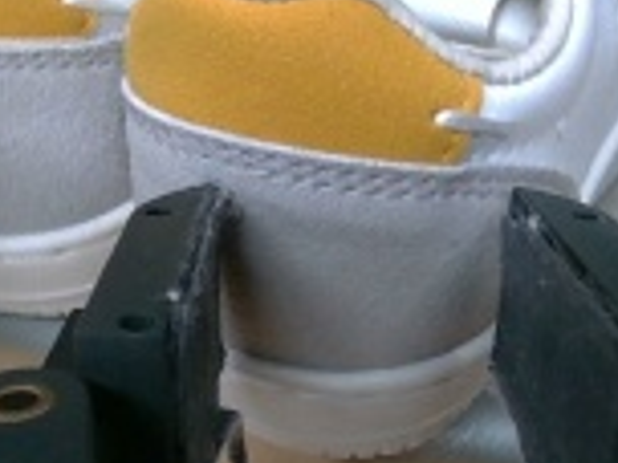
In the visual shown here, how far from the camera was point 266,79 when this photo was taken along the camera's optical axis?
0.096 m

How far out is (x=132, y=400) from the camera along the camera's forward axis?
73 mm

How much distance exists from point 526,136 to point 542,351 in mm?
26

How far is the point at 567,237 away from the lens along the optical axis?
0.090 meters

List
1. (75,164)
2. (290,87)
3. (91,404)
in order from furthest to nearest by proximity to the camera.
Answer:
1. (75,164)
2. (290,87)
3. (91,404)

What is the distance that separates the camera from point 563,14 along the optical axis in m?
0.106

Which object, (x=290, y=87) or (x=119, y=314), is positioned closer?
(x=119, y=314)

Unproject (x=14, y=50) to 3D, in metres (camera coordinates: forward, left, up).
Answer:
(0.129, 0.043, 0.027)

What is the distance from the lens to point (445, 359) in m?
0.115

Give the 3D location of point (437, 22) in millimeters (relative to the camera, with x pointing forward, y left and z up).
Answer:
(115, -16, 27)

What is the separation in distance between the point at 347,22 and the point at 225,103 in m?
0.016

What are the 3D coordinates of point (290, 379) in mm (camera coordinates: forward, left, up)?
(114, 2, -19)

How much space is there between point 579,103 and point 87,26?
66 mm

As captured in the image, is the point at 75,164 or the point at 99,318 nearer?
the point at 99,318

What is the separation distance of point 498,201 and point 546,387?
0.024 metres

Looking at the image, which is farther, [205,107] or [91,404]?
[205,107]

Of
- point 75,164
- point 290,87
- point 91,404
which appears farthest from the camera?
point 75,164

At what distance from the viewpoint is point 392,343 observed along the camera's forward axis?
0.363 ft

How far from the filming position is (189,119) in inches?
3.95

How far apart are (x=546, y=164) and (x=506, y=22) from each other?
0.067ft

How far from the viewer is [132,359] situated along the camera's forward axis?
72 millimetres

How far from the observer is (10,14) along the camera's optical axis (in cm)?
12.8
